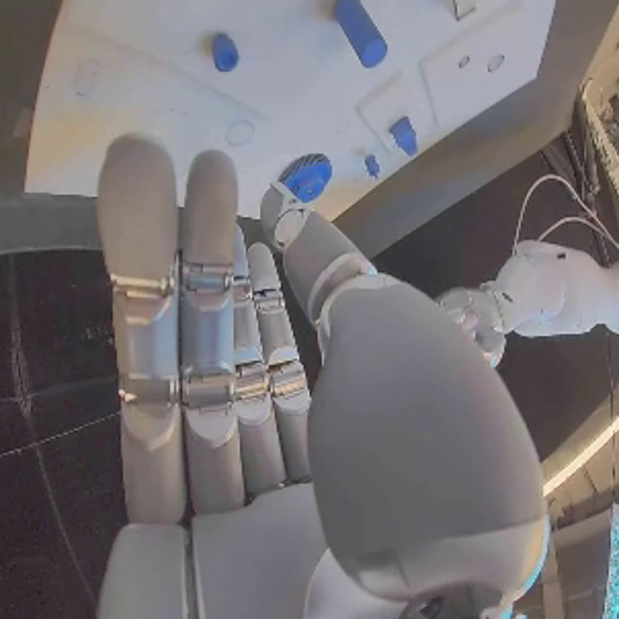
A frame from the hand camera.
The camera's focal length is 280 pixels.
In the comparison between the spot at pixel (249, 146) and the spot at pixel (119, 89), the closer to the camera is the spot at pixel (119, 89).
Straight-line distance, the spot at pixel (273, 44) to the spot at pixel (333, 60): 2 in.
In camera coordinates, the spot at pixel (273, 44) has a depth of 6 in.
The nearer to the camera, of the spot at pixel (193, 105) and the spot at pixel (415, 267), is the spot at pixel (193, 105).
